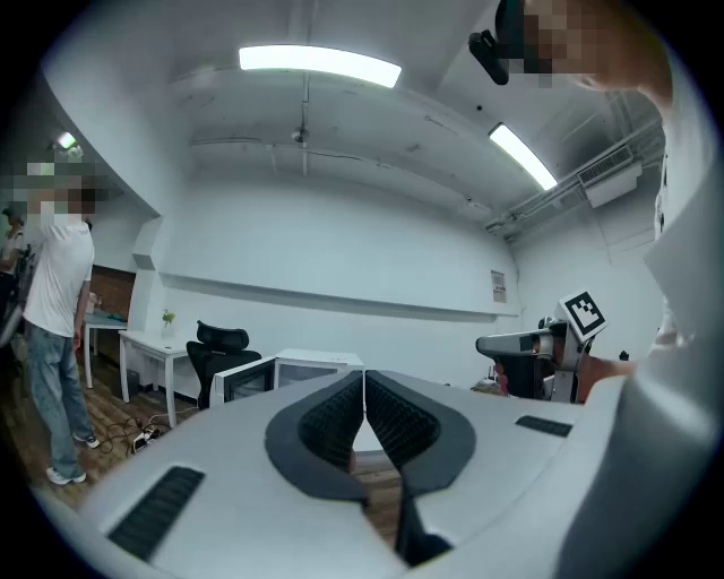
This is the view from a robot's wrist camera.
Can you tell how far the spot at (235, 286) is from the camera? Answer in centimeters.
Maybe 162 cm.
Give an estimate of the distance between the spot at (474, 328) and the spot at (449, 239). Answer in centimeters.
It comes to 140 cm.
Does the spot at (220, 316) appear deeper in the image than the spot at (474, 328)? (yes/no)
no
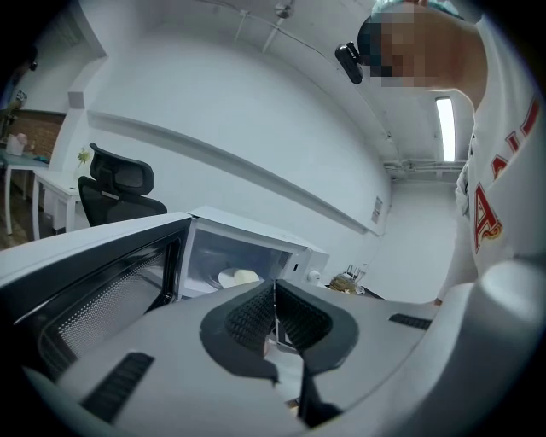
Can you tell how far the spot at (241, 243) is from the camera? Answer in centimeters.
Maybe 60 cm.
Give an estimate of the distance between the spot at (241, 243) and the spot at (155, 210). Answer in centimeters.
It comes to 44 cm.
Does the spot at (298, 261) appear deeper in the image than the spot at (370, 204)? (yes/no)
no
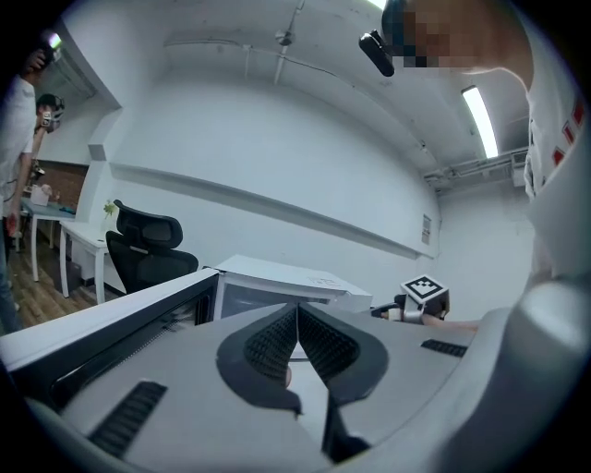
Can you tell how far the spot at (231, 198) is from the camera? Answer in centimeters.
Maybe 129 cm.
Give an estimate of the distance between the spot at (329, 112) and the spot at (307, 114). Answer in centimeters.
It comes to 36 cm.
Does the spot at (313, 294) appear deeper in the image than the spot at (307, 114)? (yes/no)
no
